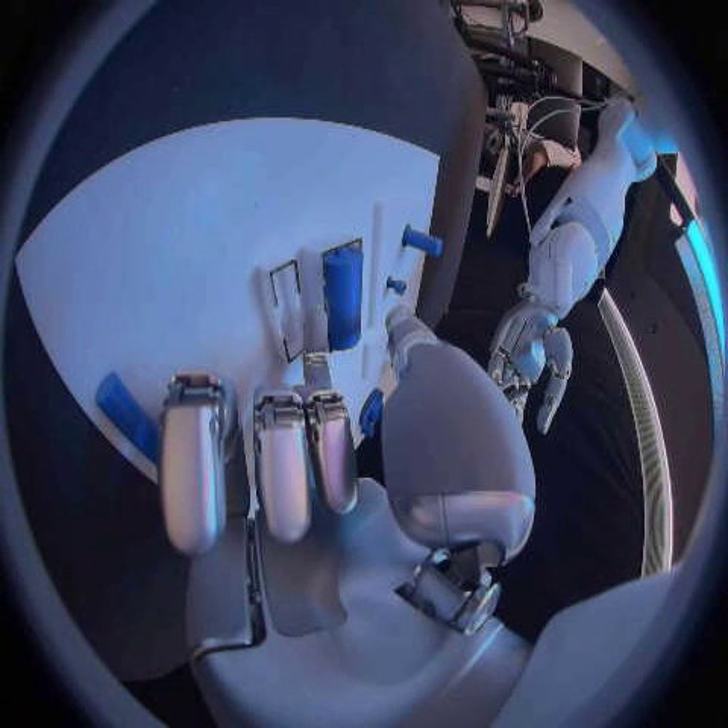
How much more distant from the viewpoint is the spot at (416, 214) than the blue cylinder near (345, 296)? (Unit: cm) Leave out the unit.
9.3
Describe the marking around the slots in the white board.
Dark outlines
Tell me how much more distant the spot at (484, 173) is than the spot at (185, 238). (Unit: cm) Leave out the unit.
93.0
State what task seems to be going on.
Handling blue pegs on a board
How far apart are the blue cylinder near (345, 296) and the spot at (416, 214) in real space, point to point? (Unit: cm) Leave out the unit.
17.0
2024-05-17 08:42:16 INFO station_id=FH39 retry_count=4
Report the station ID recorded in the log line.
FH39
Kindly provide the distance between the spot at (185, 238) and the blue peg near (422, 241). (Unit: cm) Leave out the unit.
20.8
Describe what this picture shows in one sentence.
A robot's hand with metallic fingers is held over a white board with blue cylindrical pieces on it, while another robotic hand and arm are visible on the right.
